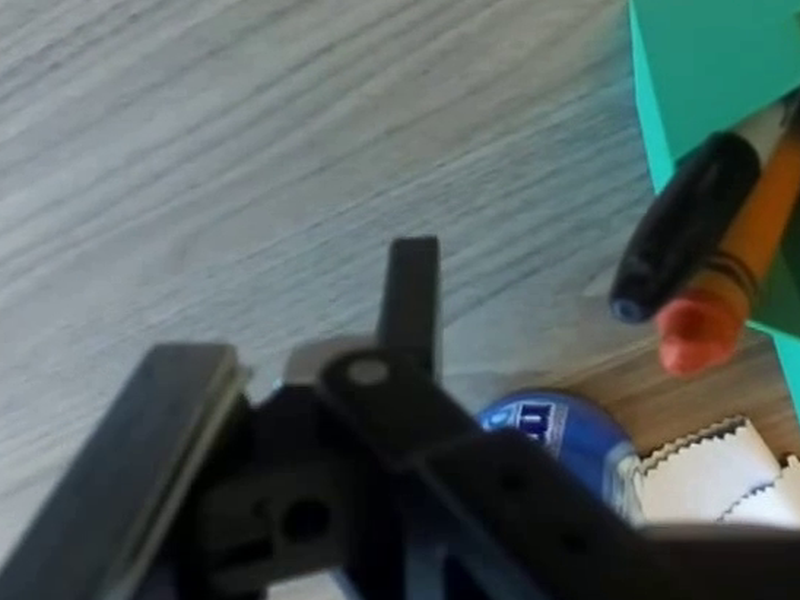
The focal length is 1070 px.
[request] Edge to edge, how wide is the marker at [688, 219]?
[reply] 0.012 m.
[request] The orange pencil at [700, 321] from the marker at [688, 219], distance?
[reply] 0.020 m.
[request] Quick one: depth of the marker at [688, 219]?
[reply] 0.175 m.
